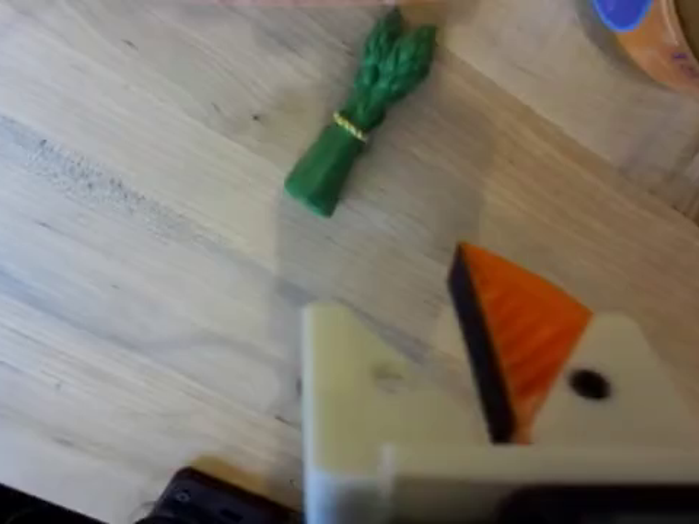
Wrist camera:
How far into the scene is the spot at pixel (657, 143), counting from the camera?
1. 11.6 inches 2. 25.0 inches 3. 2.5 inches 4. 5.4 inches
1. 11.6 inches

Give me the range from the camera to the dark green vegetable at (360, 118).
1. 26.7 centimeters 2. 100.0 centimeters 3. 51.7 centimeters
1. 26.7 centimeters

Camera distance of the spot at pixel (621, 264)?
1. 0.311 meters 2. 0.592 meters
1. 0.311 meters

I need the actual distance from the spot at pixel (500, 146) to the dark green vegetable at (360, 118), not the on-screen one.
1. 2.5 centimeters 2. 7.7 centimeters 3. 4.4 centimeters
2. 7.7 centimeters

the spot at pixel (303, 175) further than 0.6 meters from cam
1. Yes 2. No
2. No

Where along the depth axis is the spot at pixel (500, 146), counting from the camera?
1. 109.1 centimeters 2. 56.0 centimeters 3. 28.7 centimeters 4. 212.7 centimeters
3. 28.7 centimeters

